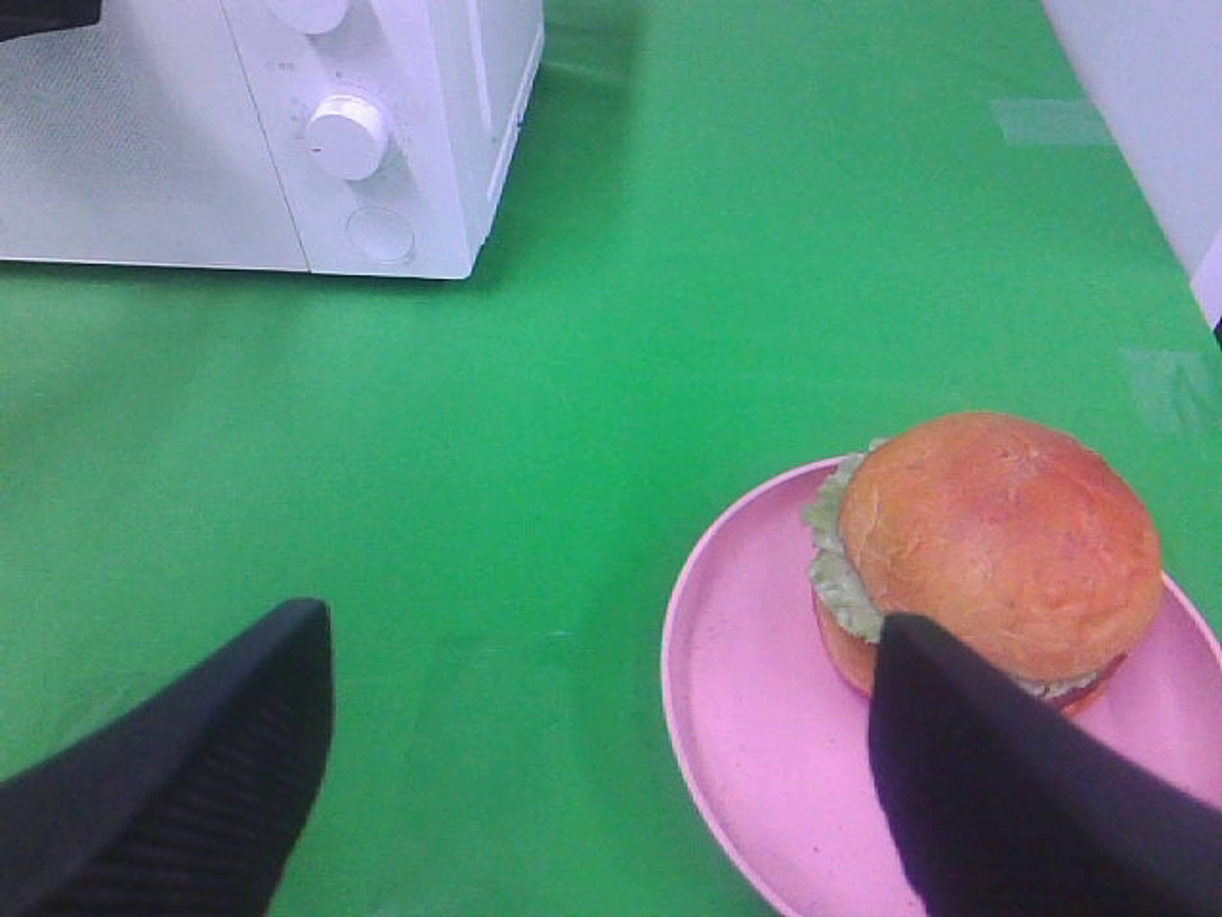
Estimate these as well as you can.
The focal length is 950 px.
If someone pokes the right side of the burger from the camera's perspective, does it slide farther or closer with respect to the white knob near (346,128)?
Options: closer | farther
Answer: closer
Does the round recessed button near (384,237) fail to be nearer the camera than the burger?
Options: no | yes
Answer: yes
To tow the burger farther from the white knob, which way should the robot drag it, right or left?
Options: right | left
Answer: right
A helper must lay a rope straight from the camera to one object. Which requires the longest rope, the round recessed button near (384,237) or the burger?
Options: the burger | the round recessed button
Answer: the round recessed button
